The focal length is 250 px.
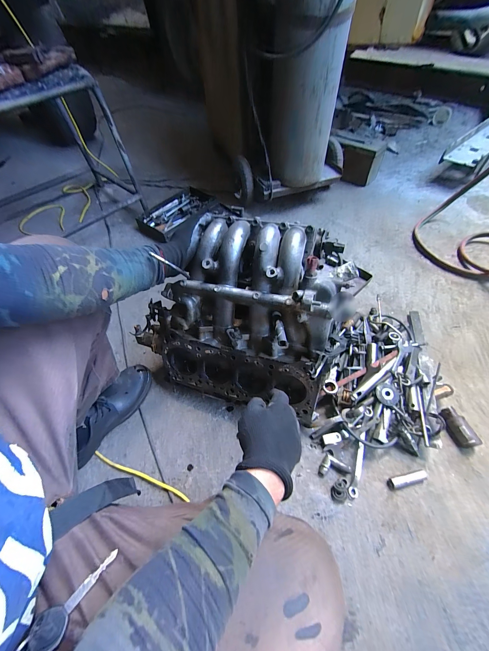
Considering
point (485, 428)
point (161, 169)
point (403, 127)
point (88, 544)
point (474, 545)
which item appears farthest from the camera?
point (161, 169)

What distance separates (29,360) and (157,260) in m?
0.225

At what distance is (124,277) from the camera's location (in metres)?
0.381

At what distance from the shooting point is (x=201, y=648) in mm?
195

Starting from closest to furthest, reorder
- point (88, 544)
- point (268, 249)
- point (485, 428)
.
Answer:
1. point (88, 544)
2. point (268, 249)
3. point (485, 428)

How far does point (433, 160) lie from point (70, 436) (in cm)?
192.1

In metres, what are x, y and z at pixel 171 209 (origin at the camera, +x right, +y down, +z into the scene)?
(-0.334, -0.533, 1.166)

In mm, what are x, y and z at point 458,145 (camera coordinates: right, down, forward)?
(1016, -853, 1208)

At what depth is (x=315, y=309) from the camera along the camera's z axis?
43.3 centimetres

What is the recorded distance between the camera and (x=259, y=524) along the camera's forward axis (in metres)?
0.249

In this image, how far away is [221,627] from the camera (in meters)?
0.209

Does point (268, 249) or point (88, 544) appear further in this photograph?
point (268, 249)

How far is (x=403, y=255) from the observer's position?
97.4cm

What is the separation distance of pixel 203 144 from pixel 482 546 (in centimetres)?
253.2

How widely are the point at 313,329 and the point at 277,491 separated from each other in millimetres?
274

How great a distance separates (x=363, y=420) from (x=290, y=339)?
29.0 centimetres

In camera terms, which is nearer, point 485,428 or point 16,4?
point 485,428

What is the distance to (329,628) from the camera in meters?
0.264

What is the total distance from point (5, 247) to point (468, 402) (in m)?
0.960

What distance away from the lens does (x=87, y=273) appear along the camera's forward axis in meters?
0.333

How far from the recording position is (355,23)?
1.030 m

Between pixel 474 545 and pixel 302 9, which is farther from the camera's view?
pixel 302 9

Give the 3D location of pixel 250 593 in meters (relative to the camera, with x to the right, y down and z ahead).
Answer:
(0.006, 0.278, 0.264)
